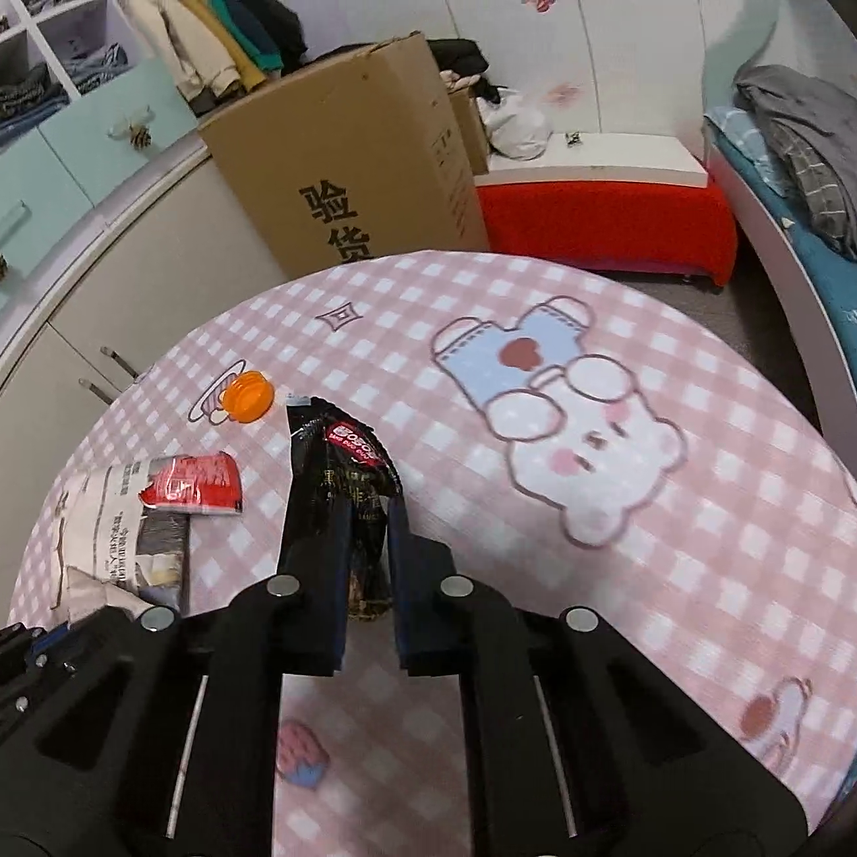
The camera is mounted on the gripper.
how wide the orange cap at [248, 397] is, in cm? ~3.0 cm.
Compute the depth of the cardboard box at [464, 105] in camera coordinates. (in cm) ~81.1 cm.
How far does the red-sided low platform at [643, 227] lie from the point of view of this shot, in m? ~0.842 m.
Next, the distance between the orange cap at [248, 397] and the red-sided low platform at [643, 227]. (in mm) ~1126 mm.
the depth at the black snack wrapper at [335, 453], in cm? ~12.3 cm.
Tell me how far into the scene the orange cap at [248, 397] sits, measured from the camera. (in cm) ~22.7 cm.
